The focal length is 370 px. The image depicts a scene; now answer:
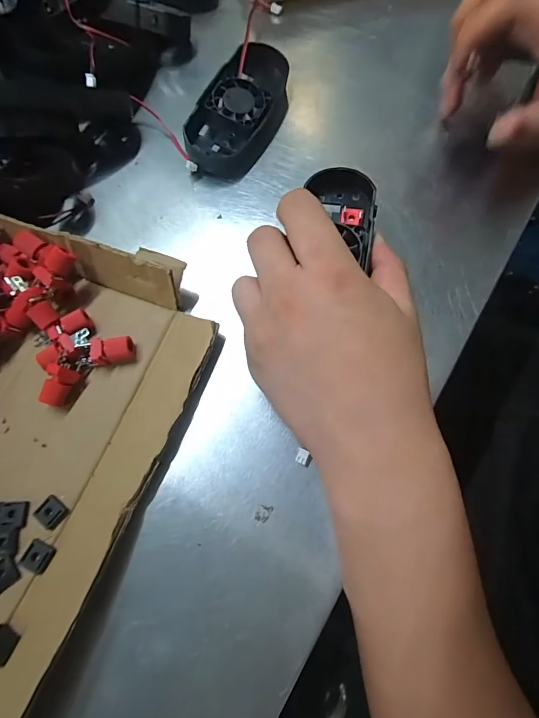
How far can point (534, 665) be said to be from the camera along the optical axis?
0.29 m

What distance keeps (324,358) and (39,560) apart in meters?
0.18

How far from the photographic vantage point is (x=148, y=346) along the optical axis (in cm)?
23.8

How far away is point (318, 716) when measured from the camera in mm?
754

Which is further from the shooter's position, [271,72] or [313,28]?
[313,28]

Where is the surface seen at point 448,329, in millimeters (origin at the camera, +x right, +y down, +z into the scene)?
(114, -19, 236)

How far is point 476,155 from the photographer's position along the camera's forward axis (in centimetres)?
27.9

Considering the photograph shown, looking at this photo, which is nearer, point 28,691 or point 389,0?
point 28,691

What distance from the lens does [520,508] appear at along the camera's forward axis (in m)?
0.43

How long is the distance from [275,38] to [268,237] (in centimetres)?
26.3

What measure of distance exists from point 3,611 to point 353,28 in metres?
0.48

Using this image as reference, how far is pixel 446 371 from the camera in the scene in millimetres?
224

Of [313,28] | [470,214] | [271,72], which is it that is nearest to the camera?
[470,214]

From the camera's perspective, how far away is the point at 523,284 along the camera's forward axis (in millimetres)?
940

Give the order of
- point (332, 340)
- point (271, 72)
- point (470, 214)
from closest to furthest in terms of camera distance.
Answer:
point (332, 340)
point (470, 214)
point (271, 72)

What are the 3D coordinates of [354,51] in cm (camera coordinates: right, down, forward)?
(7.3, -26.7, 32.1)

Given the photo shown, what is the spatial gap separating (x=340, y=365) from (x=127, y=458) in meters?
0.21

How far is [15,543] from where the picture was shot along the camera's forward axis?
0.20m

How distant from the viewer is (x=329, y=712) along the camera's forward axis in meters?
0.78

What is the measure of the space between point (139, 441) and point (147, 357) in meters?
0.11

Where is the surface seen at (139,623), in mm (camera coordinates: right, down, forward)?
(-87, 177, 248)

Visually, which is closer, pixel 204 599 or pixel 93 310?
pixel 93 310

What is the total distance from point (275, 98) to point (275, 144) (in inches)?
1.46
